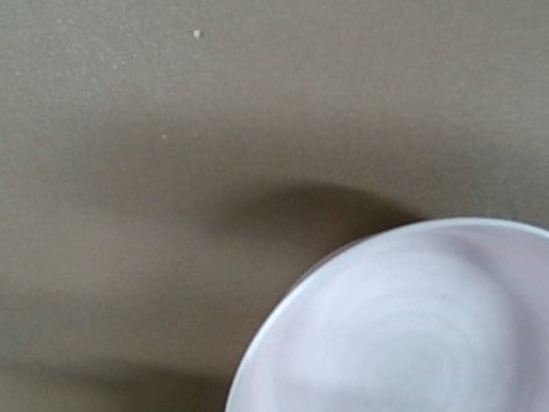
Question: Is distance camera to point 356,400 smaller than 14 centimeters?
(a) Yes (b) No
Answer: b

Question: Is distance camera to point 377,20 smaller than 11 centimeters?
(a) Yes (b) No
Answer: b

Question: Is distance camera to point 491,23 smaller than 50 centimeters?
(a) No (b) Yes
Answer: b

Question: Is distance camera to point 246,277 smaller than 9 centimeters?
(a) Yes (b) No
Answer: b

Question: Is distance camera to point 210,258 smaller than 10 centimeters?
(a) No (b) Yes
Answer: a

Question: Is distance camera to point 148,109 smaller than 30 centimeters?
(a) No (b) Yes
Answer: b

